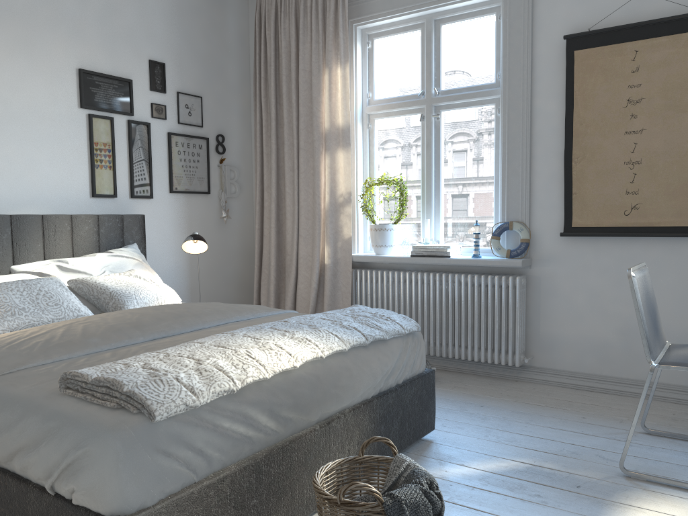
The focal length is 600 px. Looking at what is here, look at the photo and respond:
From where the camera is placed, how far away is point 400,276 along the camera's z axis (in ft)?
13.0

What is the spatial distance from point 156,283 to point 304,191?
1357mm

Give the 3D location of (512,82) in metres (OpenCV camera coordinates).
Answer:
(1.01, -1.12, 3.58)

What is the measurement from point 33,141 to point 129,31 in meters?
1.01

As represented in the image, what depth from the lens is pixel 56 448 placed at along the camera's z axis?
146 centimetres

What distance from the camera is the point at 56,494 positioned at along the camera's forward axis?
1.50 m

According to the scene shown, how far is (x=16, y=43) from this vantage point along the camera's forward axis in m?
3.26

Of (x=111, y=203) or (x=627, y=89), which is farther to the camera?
(x=111, y=203)

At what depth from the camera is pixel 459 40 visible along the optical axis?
12.8 feet

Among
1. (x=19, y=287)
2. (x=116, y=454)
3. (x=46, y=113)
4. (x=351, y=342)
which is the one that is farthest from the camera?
(x=46, y=113)

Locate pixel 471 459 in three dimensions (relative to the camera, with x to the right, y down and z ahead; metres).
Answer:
(0.53, 0.79, 2.47)

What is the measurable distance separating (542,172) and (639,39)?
839 millimetres

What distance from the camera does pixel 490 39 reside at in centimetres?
377

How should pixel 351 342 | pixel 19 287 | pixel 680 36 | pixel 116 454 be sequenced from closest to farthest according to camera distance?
pixel 116 454 → pixel 351 342 → pixel 19 287 → pixel 680 36

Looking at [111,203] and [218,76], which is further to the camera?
[218,76]

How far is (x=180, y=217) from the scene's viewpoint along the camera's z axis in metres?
4.24

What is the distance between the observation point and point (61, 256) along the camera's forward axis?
3.34m

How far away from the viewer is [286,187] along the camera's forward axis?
4.31 meters

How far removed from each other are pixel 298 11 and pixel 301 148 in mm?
970

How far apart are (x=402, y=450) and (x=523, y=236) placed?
1676 mm

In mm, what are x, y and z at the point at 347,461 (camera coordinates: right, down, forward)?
(9, 570, 1764)

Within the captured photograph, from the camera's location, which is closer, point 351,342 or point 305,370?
point 305,370

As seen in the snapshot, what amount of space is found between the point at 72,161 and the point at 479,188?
2529 millimetres
